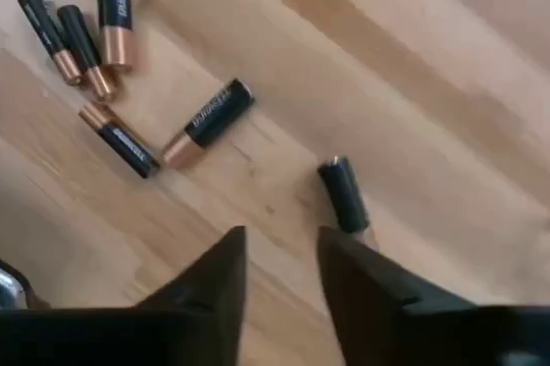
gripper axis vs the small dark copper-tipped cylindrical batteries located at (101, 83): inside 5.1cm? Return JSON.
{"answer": false}
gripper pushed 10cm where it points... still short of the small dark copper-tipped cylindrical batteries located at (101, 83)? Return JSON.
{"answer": false}
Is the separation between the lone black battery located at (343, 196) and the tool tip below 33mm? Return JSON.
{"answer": false}
